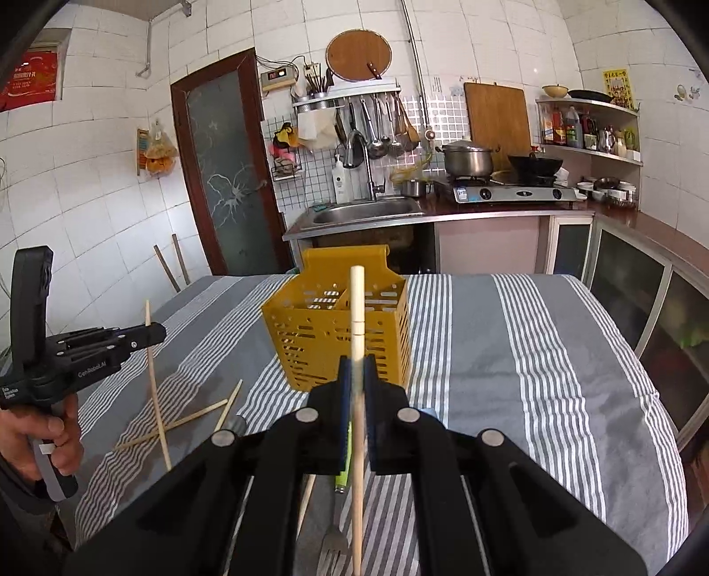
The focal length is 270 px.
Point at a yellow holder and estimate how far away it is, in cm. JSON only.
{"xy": [337, 336], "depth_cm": 26.8}
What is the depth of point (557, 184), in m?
1.056
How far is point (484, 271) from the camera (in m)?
1.161
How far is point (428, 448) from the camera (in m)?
0.065
